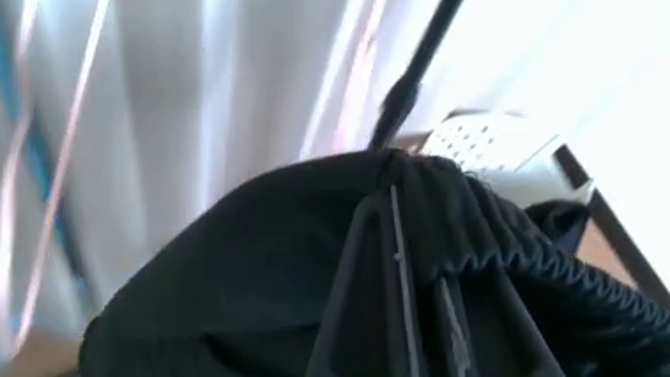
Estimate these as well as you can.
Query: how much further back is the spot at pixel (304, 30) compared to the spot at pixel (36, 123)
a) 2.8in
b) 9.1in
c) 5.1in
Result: c
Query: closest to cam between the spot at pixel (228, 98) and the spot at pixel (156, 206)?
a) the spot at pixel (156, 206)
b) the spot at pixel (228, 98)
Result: b
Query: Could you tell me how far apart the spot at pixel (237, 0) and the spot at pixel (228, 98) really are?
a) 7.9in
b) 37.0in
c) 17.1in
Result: a
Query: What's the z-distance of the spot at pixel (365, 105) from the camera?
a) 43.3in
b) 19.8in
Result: a
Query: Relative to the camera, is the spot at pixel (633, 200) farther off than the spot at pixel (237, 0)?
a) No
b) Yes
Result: b
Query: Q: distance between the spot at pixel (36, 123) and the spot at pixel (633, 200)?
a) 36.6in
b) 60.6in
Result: b
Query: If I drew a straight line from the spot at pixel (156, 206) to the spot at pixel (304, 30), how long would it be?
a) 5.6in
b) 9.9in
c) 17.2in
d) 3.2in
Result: c
